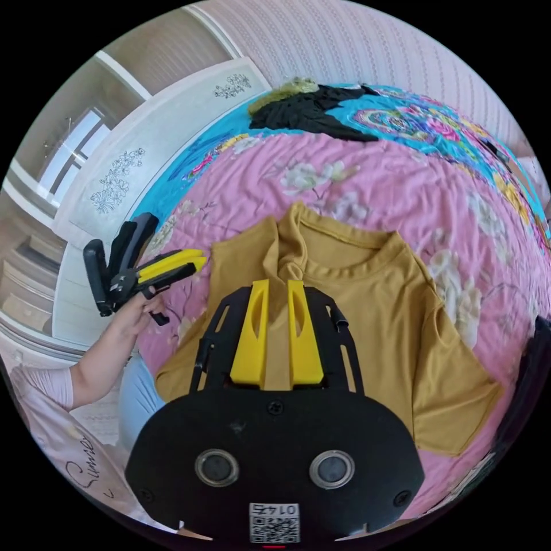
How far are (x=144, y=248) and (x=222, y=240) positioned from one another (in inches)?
18.15

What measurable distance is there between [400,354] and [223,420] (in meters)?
0.254

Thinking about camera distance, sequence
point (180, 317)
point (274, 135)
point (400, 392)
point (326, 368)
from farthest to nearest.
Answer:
1. point (274, 135)
2. point (180, 317)
3. point (400, 392)
4. point (326, 368)

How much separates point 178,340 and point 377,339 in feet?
1.326

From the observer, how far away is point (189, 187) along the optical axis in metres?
0.575

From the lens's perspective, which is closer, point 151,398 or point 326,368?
point 326,368

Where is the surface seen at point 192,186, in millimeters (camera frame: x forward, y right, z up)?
(561, -354, 400)

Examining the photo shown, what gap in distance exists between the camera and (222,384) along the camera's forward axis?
0.055 meters

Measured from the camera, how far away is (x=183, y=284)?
365 millimetres

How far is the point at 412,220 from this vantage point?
0.222m

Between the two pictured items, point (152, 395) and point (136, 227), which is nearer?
point (152, 395)

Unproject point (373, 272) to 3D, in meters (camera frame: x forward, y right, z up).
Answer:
(0.233, 0.156, 0.015)

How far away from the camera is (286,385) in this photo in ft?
0.730

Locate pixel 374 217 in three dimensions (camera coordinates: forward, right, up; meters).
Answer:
(0.253, 0.182, 0.119)

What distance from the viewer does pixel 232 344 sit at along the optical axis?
7.2cm

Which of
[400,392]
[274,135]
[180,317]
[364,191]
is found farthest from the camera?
[274,135]

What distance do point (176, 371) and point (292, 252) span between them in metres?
0.369

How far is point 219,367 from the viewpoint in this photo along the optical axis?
0.061 metres

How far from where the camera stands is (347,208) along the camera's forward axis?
0.277m

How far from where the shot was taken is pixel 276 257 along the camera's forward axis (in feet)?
0.935

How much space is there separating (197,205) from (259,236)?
315 mm

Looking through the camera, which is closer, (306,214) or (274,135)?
(306,214)

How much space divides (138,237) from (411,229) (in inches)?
33.75
